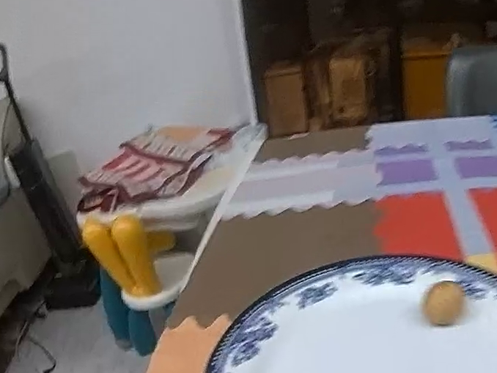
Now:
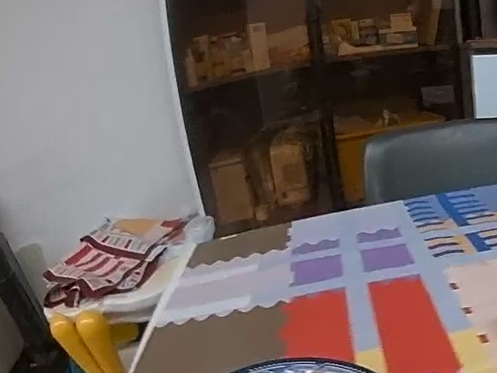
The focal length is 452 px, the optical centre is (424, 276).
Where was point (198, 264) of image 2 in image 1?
[267, 160]
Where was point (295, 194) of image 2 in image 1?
[353, 110]
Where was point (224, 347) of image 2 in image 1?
[308, 242]
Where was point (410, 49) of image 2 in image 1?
out of view
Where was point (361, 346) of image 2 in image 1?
[471, 250]
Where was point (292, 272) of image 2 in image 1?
[378, 172]
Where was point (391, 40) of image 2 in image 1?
out of view
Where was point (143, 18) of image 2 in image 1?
out of view
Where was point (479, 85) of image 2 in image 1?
out of view
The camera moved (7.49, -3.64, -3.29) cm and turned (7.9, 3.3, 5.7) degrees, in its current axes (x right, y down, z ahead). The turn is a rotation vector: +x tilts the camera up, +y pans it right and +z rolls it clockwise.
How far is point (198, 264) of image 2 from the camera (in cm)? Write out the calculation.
In image 1: (267, 160)
Lens distortion: too large to triangulate
Estimated depth ~ 59.6 cm
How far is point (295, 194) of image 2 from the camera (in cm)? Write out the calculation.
In image 1: (353, 110)
Lens distortion: too large to triangulate
Estimated depth ~ 139.4 cm
